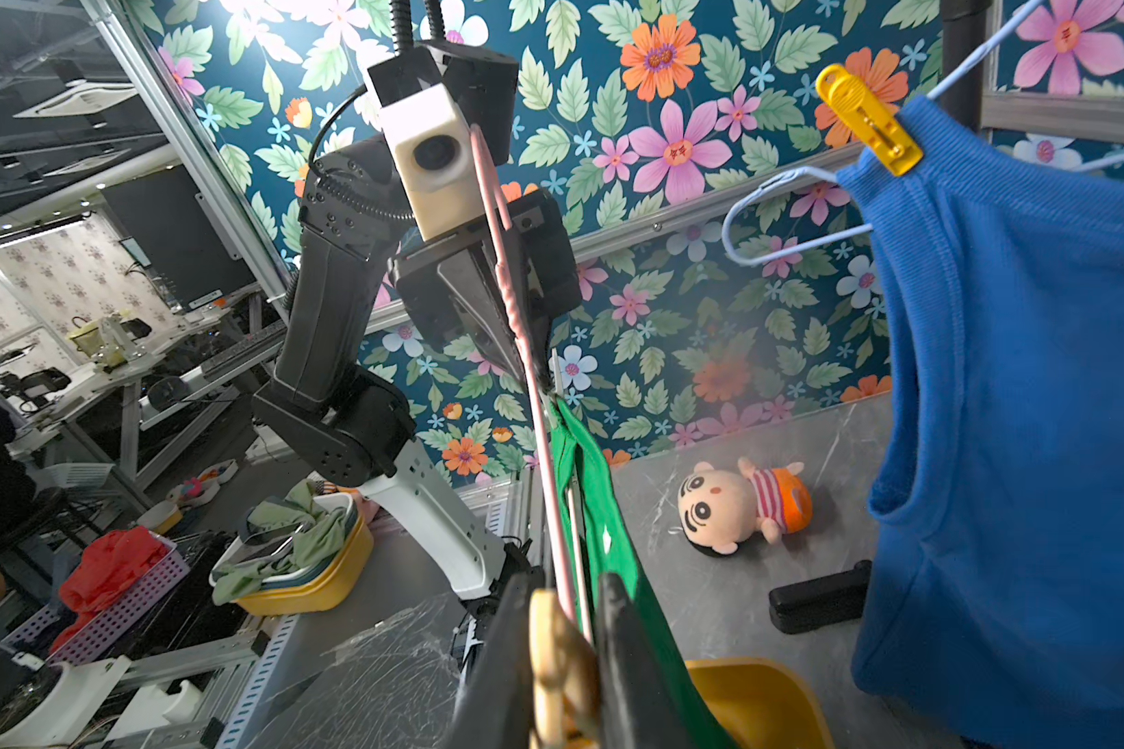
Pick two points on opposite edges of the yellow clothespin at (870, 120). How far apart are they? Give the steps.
True size ≈ 5.8 cm
Opposite edges: (823, 70), (914, 166)
Size in the image = √((914 − 823)² + (166 − 70)²) = 132 px
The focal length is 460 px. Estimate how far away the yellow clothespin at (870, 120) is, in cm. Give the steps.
Depth = focal length × true size / size in the image = 460 × 5.8 / 132 = 20.2 cm
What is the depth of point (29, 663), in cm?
74.9
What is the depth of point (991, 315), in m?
0.221
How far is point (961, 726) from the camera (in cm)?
38.4
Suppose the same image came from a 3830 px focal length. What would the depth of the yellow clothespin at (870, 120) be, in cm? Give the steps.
Depth = focal length × true size / size in the image = 3830 × 5.8 / 132 = 168.3 cm
